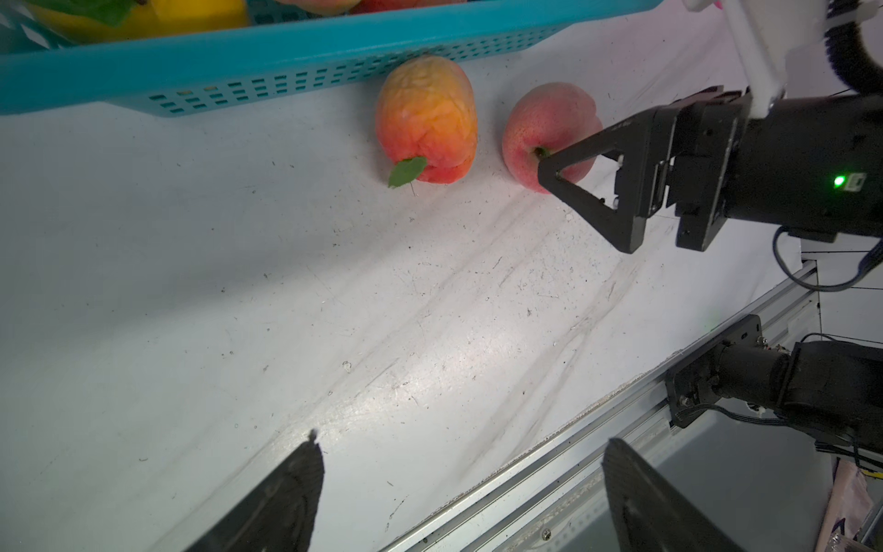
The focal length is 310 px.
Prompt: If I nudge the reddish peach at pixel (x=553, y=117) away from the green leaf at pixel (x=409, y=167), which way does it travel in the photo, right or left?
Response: right

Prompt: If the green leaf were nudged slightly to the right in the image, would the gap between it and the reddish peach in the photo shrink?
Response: yes

